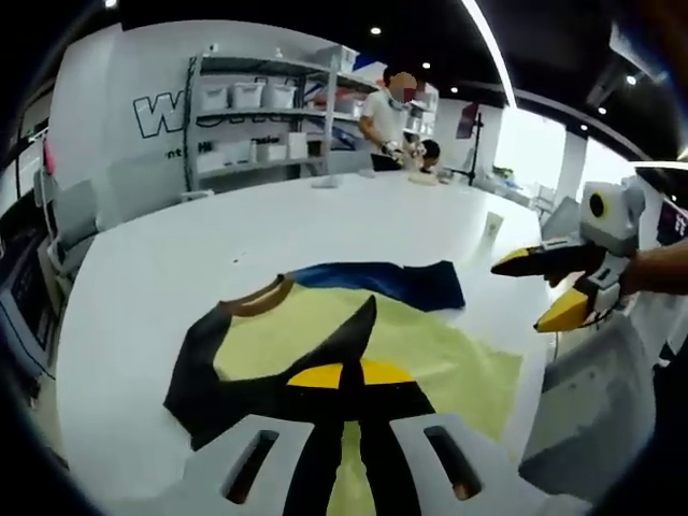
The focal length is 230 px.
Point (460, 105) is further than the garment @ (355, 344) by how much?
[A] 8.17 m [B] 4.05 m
[B]
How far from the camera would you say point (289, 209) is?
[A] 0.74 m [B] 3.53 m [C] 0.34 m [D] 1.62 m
[A]
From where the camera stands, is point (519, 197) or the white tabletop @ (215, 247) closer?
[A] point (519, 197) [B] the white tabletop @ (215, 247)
[B]
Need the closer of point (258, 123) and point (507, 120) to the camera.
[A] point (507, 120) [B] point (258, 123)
[B]
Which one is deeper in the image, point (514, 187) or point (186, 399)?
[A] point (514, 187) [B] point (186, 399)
[A]
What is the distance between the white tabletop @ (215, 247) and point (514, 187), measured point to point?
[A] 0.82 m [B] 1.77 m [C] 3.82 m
[C]
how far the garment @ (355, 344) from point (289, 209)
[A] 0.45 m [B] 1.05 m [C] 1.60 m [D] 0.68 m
[D]
